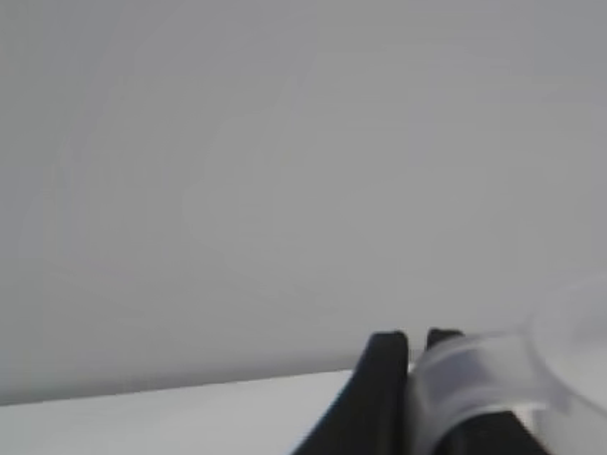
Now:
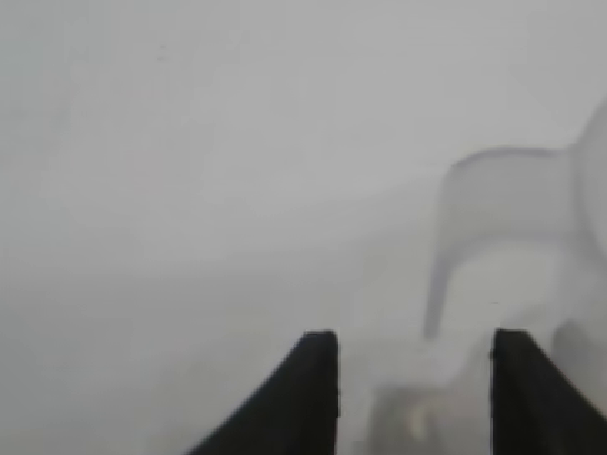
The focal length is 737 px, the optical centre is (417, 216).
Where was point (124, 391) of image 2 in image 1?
out of view
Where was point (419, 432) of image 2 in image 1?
out of view
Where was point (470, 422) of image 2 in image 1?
out of view
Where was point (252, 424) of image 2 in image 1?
on the gripper
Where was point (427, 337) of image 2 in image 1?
out of view
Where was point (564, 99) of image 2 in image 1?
out of view
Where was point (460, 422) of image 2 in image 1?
out of view
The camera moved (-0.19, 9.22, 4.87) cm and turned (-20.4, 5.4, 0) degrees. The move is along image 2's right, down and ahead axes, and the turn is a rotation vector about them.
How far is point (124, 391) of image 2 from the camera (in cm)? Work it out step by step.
Match in image 1: out of view, so can't triangulate
Depth ≈ 15.5 cm
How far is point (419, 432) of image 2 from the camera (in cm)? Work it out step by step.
Match in image 1: out of view, so can't triangulate
Depth ≈ 15.4 cm
